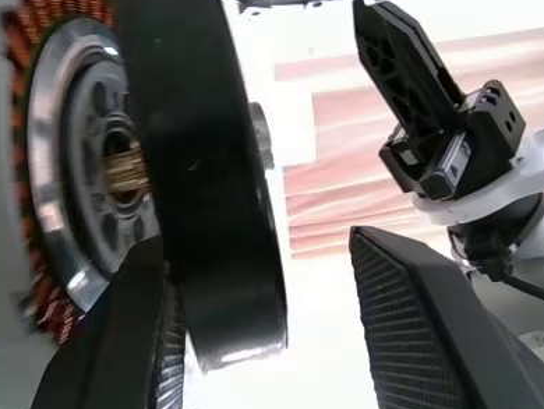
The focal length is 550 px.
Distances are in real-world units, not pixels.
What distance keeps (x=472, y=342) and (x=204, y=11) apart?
5.2 centimetres

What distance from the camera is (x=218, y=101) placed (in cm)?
6.9

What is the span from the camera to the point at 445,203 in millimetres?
262

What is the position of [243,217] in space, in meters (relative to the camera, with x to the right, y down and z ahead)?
(-0.004, 0.002, 0.070)

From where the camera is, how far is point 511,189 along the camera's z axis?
0.813 feet

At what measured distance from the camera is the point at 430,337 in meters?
0.071

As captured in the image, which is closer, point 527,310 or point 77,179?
point 77,179

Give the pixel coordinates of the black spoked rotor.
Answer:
(193, 136)

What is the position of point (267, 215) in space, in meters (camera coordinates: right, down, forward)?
(-0.001, 0.001, 0.069)

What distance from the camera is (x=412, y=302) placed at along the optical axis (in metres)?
0.077

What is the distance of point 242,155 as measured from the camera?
2.71 inches

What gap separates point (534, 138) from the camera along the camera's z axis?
245 mm

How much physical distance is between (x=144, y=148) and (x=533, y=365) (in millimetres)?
53

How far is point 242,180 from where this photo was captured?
0.226ft

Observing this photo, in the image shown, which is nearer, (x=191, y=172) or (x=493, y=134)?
(x=191, y=172)

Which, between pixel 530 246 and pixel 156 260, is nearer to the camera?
pixel 156 260

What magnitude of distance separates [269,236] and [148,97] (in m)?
0.023
